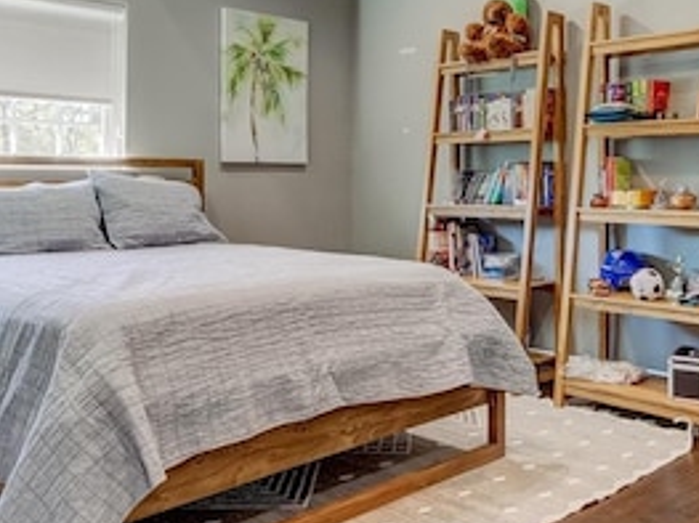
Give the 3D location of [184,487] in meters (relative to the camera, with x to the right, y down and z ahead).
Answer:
(-0.42, 0.58, 2.32)

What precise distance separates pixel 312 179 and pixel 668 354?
2.46m

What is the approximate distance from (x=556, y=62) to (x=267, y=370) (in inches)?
101

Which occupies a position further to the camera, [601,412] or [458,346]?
[601,412]

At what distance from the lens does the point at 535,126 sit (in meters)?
4.09

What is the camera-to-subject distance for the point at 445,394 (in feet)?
9.91

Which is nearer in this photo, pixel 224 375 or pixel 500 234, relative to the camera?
pixel 224 375

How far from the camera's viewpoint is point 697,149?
370 centimetres

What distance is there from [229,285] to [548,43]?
93.9 inches

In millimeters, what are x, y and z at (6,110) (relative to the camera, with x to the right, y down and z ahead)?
(-1697, -771, 4199)

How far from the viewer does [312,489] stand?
9.64ft

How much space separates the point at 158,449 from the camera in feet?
7.07

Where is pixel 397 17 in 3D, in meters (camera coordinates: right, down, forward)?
(0.31, -1.56, 5.09)

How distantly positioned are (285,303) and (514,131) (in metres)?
2.13

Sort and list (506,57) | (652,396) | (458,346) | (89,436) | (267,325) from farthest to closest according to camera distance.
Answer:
(506,57) → (652,396) → (458,346) → (267,325) → (89,436)

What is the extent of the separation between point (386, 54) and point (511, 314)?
1.84 metres

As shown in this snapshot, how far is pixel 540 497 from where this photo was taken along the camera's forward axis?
284 centimetres

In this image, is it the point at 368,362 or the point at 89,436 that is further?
the point at 368,362

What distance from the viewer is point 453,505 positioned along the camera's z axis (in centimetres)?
279

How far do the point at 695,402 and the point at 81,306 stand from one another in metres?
2.53

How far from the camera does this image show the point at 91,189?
3.99m

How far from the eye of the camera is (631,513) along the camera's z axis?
2.71 metres

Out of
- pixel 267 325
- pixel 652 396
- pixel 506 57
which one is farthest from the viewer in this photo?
pixel 506 57
